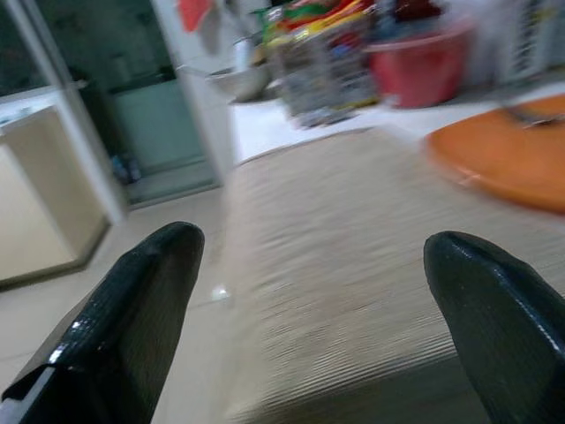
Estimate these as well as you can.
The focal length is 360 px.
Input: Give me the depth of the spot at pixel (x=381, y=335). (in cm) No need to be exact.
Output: 17
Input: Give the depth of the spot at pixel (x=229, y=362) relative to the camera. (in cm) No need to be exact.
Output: 19
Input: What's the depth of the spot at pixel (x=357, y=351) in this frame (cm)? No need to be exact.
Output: 16
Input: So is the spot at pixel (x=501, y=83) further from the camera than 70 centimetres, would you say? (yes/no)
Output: No
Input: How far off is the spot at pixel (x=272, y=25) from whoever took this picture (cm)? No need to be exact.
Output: 53
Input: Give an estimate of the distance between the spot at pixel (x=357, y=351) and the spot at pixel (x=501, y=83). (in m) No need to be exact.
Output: 0.45
